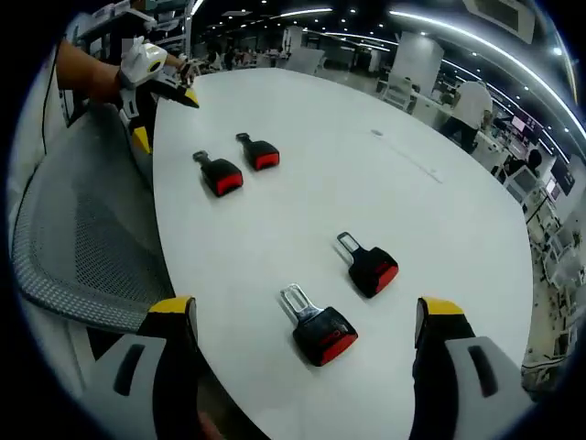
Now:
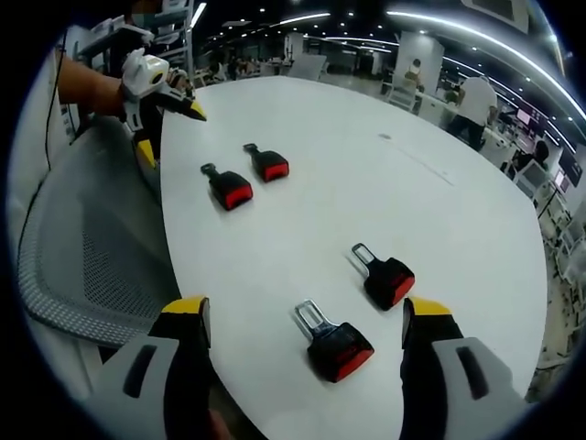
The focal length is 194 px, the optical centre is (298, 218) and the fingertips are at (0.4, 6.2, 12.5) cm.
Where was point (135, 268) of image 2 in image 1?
[125, 251]
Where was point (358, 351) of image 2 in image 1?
[342, 336]
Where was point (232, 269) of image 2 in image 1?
[220, 252]
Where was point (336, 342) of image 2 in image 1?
[320, 326]
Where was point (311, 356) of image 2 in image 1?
[296, 339]
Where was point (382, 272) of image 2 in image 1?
[366, 260]
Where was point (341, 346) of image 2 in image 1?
[325, 330]
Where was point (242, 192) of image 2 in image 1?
[232, 179]
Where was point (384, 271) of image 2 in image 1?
[368, 260]
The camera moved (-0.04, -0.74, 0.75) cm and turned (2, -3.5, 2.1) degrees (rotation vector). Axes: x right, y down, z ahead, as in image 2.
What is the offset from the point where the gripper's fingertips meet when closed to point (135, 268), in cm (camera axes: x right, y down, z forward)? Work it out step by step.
In image 1: (125, 251)
Lens distortion: too large to triangulate
Estimated depth ≈ 17.7 cm
Right of the camera ≈ -21.1 cm
Down from the camera ≈ 6.4 cm
Offset = (right, down, depth) - fingertips = (-21.1, 6.4, 17.7) - (0.4, 6.2, 12.5) = (-21.5, 0.2, 5.2) cm
If I closed now, would that point be between the fingertips? no
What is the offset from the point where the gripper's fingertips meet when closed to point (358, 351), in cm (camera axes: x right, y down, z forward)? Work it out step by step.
In image 1: (342, 336)
Lens distortion: too large to triangulate
Estimated depth ≈ 13.7 cm
Right of the camera ≈ 5.3 cm
Down from the camera ≈ 11.8 cm
Offset = (right, down, depth) - fingertips = (5.3, 11.8, 13.7) - (0.4, 6.2, 12.5) = (4.9, 5.6, 1.2) cm
If I closed now, would that point be between the fingertips? no
